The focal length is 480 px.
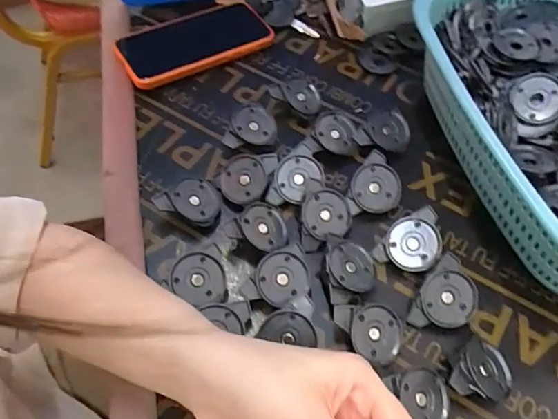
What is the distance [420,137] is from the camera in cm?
48.3

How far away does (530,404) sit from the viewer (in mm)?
344

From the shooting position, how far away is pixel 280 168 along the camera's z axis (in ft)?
1.39

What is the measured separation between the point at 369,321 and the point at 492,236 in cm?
14.6

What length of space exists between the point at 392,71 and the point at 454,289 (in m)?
0.27

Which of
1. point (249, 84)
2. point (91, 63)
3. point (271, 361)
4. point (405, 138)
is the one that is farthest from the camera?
point (91, 63)

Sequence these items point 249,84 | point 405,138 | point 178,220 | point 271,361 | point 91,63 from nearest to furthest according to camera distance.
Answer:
point 271,361, point 178,220, point 405,138, point 249,84, point 91,63

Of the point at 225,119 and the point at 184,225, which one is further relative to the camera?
the point at 225,119

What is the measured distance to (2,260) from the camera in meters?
0.33

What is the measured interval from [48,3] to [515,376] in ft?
3.80

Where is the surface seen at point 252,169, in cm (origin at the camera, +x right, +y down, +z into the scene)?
(-2.3, -3.5, 42.4)

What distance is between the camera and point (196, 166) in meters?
0.45

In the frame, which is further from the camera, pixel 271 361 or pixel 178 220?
pixel 178 220

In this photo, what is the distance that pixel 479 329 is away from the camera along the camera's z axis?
37.3 centimetres

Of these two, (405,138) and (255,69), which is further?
(255,69)

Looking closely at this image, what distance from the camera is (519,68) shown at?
17.14 inches

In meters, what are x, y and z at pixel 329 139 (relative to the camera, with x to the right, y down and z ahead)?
(0.047, -0.066, 0.453)

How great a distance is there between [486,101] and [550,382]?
0.23 m

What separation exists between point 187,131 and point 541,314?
0.35 meters

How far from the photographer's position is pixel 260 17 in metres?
0.57

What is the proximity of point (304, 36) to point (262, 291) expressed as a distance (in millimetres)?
329

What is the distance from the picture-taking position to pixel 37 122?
1.53 meters

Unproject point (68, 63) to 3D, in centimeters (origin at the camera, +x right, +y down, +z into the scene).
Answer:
(-52.4, -36.4, 120.5)
